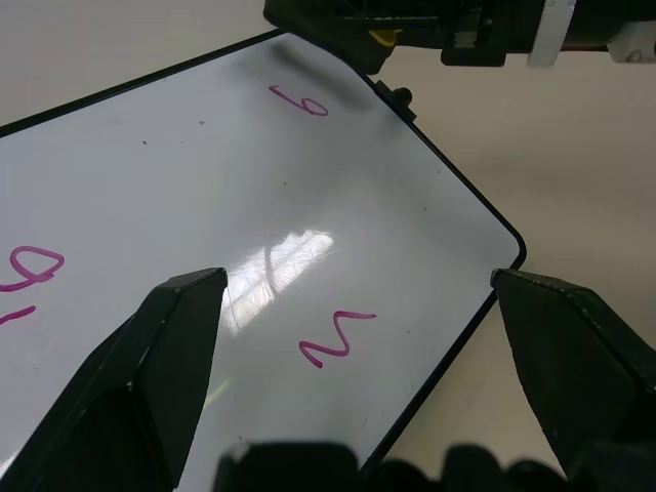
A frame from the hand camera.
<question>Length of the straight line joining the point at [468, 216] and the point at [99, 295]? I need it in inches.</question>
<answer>8.5 in</answer>
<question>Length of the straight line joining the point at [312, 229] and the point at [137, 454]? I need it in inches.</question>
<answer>6.2 in</answer>
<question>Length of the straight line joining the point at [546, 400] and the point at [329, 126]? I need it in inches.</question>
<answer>8.0 in</answer>
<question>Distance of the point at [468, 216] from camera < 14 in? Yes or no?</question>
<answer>yes</answer>
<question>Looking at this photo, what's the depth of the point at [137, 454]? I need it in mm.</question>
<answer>64 mm</answer>
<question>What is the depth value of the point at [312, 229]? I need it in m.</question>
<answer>0.214 m</answer>
